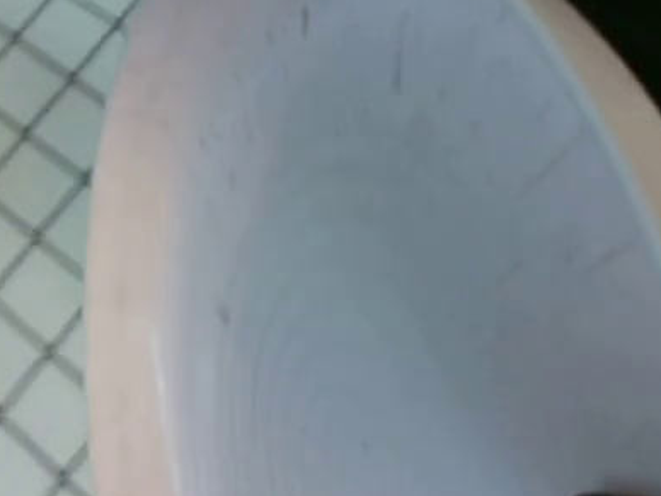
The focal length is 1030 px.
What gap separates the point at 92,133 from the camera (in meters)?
0.564

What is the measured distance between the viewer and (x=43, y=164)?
0.566 meters

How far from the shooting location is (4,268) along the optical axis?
548mm

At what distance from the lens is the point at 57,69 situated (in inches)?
23.13

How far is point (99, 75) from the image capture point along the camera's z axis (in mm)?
576

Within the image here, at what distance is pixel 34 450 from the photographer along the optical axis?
50.4 centimetres

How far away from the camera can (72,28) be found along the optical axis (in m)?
0.596

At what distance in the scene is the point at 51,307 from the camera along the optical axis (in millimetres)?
532
